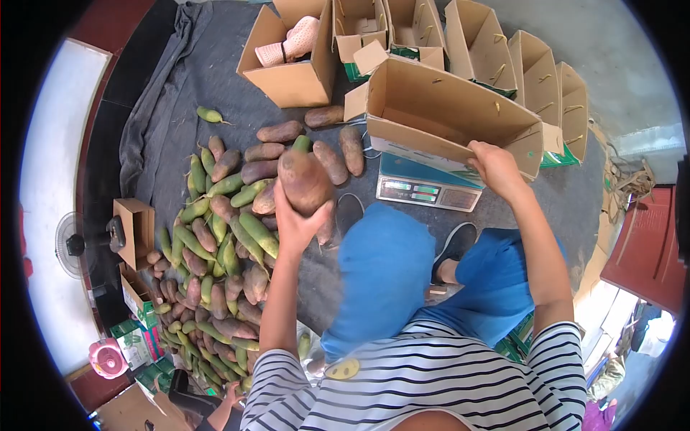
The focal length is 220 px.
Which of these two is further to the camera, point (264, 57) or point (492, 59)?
point (492, 59)

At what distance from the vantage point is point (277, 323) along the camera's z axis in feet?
1.076

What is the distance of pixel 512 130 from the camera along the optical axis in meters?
0.418

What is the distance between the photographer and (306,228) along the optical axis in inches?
13.61

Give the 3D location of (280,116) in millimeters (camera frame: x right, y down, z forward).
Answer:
(-285, -350, 731)

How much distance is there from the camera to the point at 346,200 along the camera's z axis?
0.718m

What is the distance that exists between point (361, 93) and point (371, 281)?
0.315 metres

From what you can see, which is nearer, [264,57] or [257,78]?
[264,57]

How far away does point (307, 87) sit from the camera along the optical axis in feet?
1.915

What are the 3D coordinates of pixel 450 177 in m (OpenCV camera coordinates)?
(0.270, -0.096, 0.599)

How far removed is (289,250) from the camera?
0.347m

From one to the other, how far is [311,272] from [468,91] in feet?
2.384

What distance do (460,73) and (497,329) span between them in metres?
0.622

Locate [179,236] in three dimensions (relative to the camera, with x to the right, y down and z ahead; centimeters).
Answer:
(-74.0, 10.5, 69.4)

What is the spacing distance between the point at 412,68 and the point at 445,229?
53.3 centimetres

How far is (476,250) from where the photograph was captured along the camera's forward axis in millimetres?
502

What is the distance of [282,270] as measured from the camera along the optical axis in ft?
1.146

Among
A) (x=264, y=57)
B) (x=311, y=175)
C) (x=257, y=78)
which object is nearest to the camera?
(x=311, y=175)

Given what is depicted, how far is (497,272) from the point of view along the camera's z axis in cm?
37.0

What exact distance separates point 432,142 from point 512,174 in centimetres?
15.0

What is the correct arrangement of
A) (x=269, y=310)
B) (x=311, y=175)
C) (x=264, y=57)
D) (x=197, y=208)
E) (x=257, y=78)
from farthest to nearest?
(x=197, y=208) > (x=257, y=78) > (x=264, y=57) > (x=269, y=310) > (x=311, y=175)

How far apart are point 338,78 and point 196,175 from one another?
0.695 metres

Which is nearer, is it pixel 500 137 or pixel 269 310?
pixel 269 310
